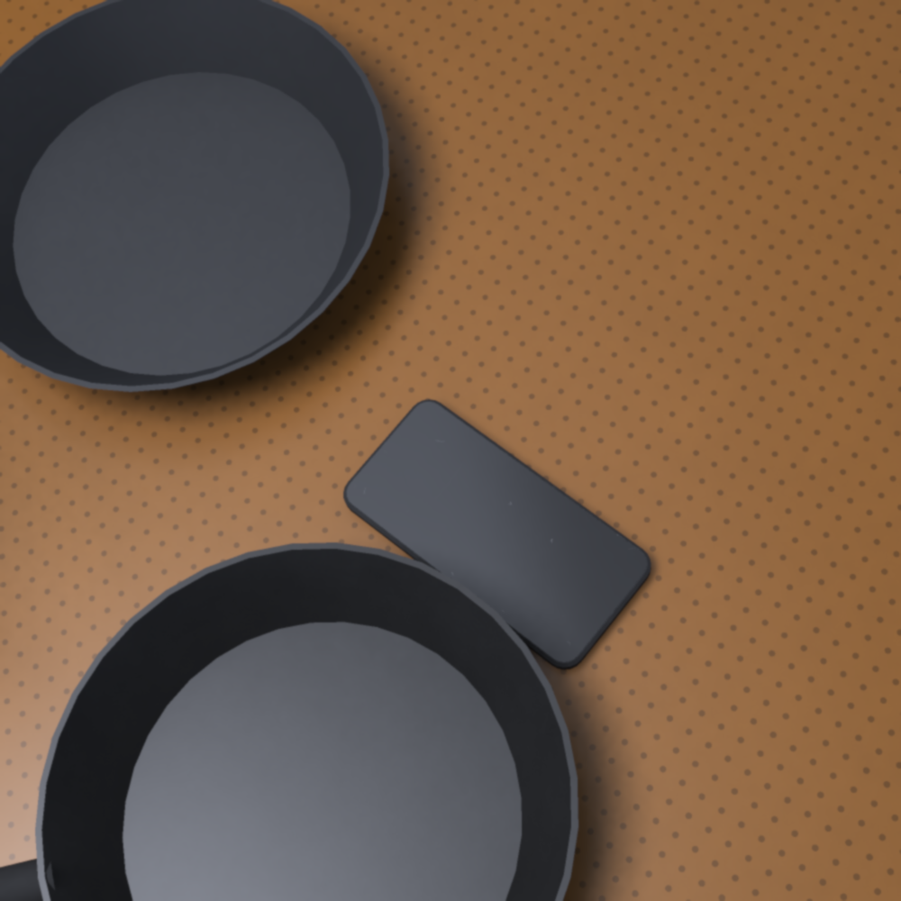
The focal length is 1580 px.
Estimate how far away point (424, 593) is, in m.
0.73
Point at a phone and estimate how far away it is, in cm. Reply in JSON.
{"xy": [498, 532], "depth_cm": 76.1}
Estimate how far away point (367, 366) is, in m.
0.81
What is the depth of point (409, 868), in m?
0.71
